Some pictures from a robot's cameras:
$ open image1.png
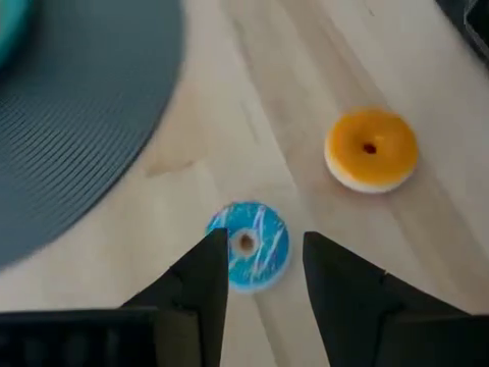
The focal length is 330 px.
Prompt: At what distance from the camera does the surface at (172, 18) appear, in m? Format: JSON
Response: {"estimate_m": 0.295}

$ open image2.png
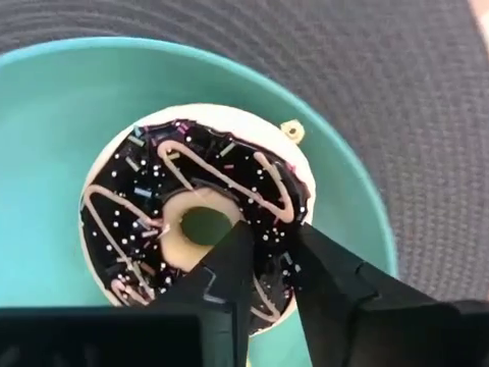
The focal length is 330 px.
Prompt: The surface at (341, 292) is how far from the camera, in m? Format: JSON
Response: {"estimate_m": 0.067}

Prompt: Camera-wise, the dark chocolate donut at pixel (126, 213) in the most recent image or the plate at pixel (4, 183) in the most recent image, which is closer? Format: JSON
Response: {"estimate": "dark chocolate donut"}

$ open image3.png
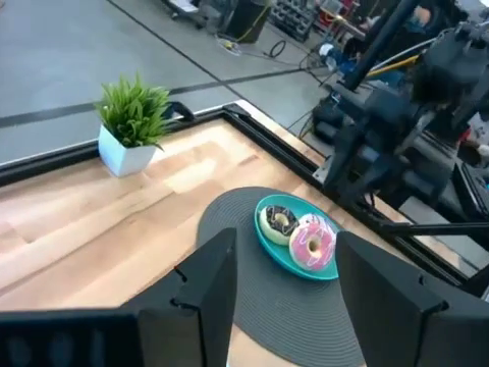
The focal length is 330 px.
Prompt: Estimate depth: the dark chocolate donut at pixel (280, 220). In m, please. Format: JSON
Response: {"estimate_m": 0.554}

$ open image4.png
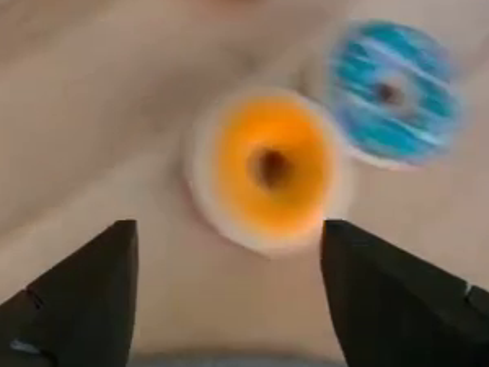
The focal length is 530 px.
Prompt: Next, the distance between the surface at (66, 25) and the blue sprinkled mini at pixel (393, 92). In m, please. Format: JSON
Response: {"estimate_m": 0.107}

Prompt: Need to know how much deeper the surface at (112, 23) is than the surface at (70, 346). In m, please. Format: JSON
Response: {"estimate_m": 0.105}

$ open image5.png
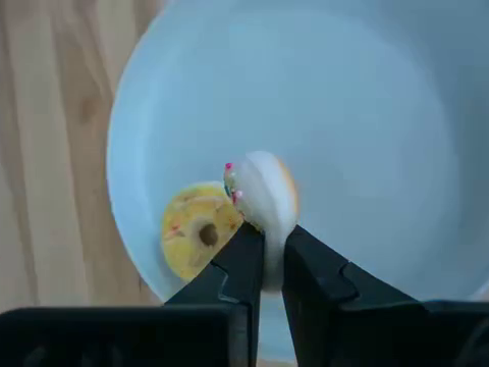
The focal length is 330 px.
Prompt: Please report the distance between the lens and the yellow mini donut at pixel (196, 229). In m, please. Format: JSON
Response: {"estimate_m": 0.148}

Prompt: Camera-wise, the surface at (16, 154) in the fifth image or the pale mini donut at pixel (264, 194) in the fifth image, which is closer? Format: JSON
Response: {"estimate": "pale mini donut at pixel (264, 194) in the fifth image"}

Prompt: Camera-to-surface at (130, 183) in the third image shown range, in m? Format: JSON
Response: {"estimate_m": 0.523}

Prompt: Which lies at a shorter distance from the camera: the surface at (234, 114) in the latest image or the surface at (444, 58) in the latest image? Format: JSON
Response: {"estimate": "surface at (444, 58) in the latest image"}

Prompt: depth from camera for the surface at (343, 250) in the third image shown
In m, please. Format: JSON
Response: {"estimate_m": 0.099}

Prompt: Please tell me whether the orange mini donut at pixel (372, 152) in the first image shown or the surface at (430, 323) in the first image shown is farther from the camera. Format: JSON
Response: {"estimate": "orange mini donut at pixel (372, 152) in the first image shown"}

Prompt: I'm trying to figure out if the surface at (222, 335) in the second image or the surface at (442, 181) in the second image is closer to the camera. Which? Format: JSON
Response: {"estimate": "surface at (222, 335) in the second image"}

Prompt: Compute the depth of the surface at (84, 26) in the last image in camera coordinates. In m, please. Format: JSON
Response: {"estimate_m": 0.223}

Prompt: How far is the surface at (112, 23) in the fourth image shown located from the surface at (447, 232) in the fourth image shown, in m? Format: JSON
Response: {"estimate_m": 0.134}

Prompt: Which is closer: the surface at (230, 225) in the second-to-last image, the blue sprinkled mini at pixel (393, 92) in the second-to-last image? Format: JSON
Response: {"estimate": "surface at (230, 225) in the second-to-last image"}

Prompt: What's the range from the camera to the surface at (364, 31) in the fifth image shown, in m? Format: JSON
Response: {"estimate_m": 0.146}

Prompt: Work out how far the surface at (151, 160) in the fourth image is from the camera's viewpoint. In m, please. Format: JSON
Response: {"estimate_m": 0.163}

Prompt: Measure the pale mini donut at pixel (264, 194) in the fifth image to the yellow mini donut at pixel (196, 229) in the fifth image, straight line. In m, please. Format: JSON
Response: {"estimate_m": 0.059}

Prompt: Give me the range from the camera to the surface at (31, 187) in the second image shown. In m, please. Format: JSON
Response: {"estimate_m": 0.135}

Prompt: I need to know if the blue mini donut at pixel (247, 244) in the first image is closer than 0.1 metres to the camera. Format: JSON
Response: {"estimate": false}

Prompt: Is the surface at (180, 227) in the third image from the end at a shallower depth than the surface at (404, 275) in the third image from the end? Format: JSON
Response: {"estimate": false}

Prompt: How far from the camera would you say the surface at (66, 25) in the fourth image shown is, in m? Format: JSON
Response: {"estimate_m": 0.161}

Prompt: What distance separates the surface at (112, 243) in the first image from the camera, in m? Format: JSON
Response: {"estimate_m": 0.224}

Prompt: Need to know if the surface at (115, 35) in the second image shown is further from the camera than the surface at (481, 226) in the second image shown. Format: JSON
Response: {"estimate": false}

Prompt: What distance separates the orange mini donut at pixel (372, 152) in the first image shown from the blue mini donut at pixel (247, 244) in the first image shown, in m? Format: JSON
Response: {"estimate_m": 0.098}

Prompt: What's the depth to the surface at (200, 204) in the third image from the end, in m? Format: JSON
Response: {"estimate_m": 0.543}

